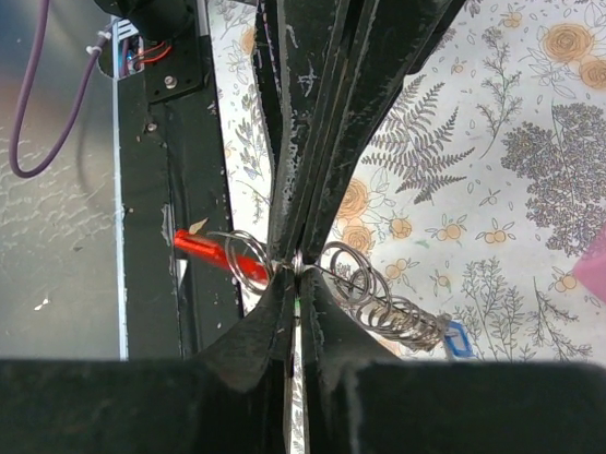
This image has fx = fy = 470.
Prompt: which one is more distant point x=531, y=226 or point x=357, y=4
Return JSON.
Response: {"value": "point x=531, y=226"}

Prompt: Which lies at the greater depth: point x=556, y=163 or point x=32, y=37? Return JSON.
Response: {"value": "point x=32, y=37"}

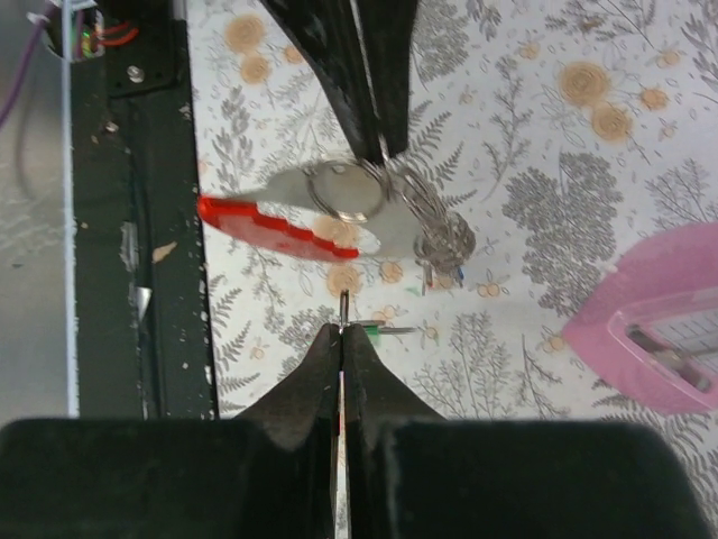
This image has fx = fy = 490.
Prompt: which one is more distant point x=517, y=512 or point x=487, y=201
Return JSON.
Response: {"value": "point x=487, y=201"}

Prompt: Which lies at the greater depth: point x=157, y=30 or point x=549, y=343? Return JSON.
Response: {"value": "point x=157, y=30"}

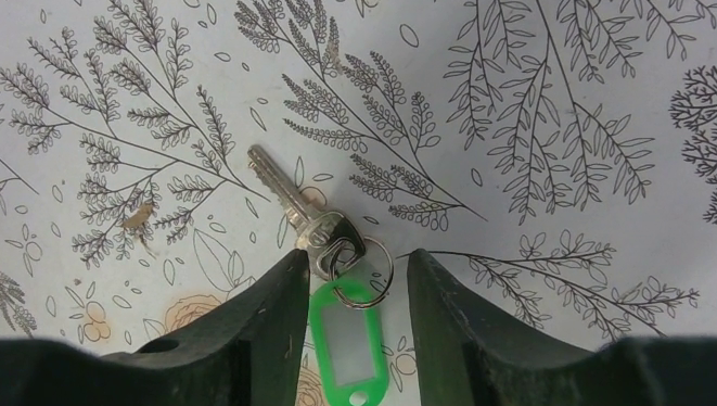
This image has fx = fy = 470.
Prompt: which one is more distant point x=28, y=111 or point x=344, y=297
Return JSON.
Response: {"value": "point x=28, y=111"}

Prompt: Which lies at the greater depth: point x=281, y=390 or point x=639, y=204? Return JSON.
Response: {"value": "point x=639, y=204"}

